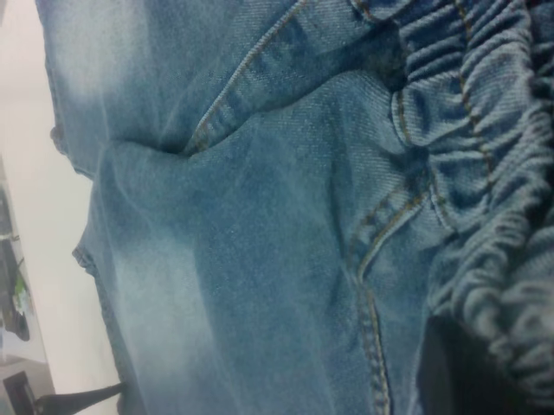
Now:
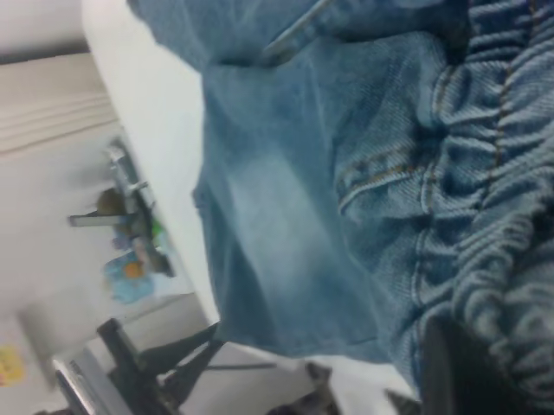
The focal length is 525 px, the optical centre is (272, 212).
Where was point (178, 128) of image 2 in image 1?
[72, 228]
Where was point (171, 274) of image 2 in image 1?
[26, 337]
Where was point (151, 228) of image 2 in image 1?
[15, 284]
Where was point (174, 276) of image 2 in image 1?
[28, 339]
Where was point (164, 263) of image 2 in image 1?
[21, 323]
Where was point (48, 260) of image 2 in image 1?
out of view
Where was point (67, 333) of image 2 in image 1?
out of view
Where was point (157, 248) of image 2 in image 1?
[17, 307]
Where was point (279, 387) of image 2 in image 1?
out of view
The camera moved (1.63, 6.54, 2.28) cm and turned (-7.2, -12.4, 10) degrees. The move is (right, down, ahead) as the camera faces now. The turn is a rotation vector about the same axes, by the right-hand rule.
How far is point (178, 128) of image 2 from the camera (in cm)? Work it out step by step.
Match in image 1: (72, 228)
Lens distortion: small
Without the rotation = (72, 228) rotated by (7.2, 12.4, -10) degrees = (193, 186)
Shift in y = 186 - 128 = 58 px
Pixels from centre = 186 - 212 = -26 px
Depth = (focal length * move down - pixels from centre * move ahead) / shift = (525 * 6.54 - (-26) * 2.28) / 58 = (3433.5 - (-59.28)) / 58 = 3492.78 / 58 = 60.2 cm
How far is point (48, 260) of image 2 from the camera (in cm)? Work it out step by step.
Match in image 1: out of view, so can't triangulate
Estimated depth ≈ 341.8 cm
